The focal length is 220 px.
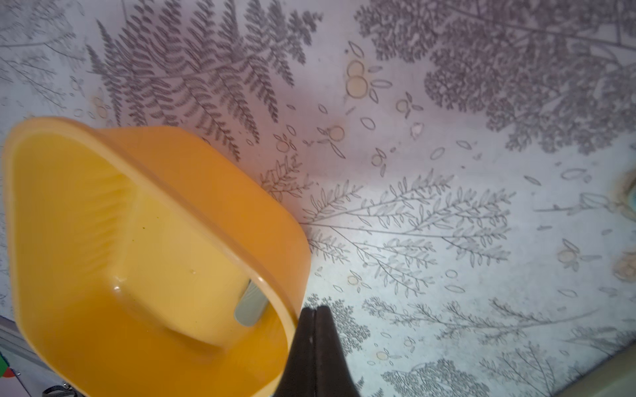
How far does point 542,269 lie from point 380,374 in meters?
0.136

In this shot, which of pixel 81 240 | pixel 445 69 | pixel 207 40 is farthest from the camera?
pixel 81 240

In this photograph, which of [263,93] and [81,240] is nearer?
[263,93]

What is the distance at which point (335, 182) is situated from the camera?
134mm

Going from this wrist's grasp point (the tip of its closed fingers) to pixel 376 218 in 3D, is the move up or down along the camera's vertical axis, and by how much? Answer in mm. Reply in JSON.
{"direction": "up", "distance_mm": 39}

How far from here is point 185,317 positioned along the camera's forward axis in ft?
0.667

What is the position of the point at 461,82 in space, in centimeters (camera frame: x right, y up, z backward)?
(6.7, 4.9, -10.1)

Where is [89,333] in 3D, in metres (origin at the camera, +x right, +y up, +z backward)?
(-0.186, -0.105, -0.184)

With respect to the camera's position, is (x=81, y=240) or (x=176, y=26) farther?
(x=81, y=240)

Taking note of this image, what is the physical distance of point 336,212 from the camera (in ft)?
0.462

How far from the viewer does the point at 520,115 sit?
100 millimetres

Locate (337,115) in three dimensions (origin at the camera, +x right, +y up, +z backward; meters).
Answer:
(0.013, 0.041, -0.119)

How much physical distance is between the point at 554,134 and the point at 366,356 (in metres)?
0.179

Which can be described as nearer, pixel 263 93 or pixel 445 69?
pixel 445 69

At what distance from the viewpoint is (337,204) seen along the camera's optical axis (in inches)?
5.45

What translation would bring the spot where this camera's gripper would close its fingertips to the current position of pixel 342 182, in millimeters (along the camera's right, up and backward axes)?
(16, 59, -38)

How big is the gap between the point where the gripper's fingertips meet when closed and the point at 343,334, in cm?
9.8

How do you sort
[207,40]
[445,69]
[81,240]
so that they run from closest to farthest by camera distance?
[445,69] < [207,40] < [81,240]

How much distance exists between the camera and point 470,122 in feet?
0.347

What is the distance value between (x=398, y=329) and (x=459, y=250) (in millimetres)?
72

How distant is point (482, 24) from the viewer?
0.302 feet

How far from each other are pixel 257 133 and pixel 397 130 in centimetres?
8.0

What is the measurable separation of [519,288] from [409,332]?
7.3cm

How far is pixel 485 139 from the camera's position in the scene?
0.349ft

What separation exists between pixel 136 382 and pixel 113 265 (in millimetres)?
93

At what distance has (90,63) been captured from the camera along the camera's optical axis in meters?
0.150

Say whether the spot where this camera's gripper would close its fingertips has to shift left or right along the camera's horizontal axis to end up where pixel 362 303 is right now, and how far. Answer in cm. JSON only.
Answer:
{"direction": "right", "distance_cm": 3.5}
